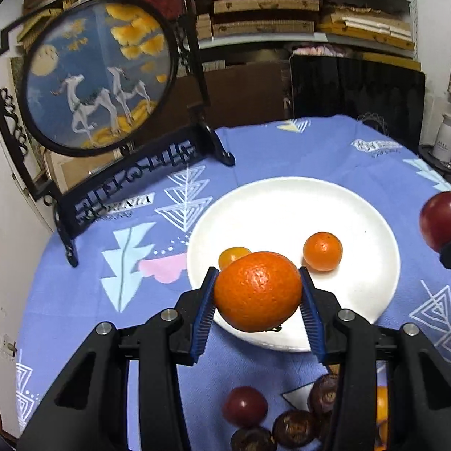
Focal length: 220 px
The large orange at 257,292 has a width of 4.1 cm.
Between the large orange at 257,292 and the white plate at 289,204, the one more in the foreground is the large orange.
